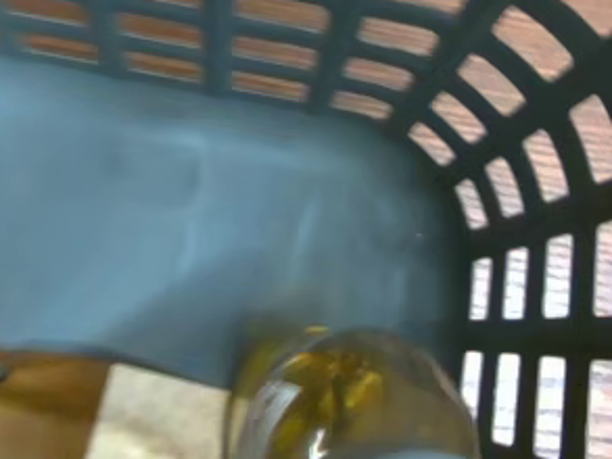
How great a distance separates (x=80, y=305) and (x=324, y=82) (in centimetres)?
11.4

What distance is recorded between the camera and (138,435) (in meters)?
0.219

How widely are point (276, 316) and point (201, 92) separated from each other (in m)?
0.083

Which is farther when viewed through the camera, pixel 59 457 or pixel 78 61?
pixel 78 61

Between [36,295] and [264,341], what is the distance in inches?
3.18

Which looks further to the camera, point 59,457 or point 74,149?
point 74,149

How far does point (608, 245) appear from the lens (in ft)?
0.545

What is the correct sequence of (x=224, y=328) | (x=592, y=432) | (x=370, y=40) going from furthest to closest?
1. (x=224, y=328)
2. (x=370, y=40)
3. (x=592, y=432)

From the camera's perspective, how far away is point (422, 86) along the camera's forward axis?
0.677 feet

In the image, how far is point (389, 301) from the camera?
0.247 m

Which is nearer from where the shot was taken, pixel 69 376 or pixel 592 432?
pixel 592 432

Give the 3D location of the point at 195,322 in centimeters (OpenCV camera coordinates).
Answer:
(-3.9, 3.3, 24.0)

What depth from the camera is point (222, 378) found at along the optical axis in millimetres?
237

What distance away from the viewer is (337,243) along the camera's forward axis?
249 mm

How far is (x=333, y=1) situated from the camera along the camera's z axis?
17.6 centimetres

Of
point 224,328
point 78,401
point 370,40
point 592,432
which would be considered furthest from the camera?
point 224,328

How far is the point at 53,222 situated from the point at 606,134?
0.590 ft

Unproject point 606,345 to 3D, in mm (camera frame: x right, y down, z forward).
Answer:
(72, 28, 163)

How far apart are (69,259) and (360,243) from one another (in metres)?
0.104

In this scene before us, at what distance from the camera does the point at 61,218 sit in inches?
9.45

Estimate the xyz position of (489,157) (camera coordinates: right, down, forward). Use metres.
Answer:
(0.057, -0.022, 0.211)

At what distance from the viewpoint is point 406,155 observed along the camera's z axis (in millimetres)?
244

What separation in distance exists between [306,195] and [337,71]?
0.176ft
